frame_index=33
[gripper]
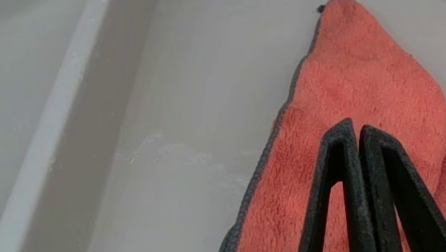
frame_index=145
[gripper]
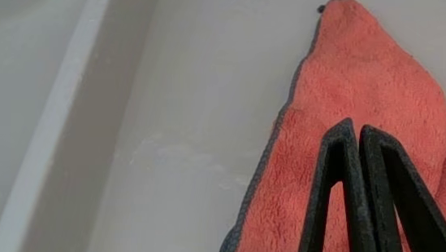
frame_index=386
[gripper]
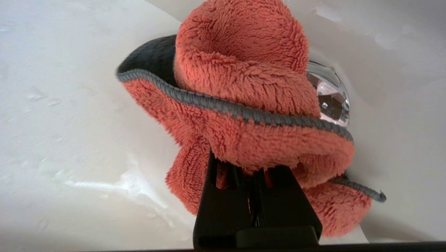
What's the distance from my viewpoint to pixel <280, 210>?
About 0.073 metres.
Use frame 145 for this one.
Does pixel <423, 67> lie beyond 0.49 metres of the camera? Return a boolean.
False
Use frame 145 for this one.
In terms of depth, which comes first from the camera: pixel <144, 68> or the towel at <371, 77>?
The towel at <371, 77> is the nearer one.
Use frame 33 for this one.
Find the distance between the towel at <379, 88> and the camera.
It's 0.290 metres away.
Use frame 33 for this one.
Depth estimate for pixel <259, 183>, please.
The camera is 0.266 metres from pixel <259, 183>.
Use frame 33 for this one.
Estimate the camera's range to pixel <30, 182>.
Looks like 0.274 metres.
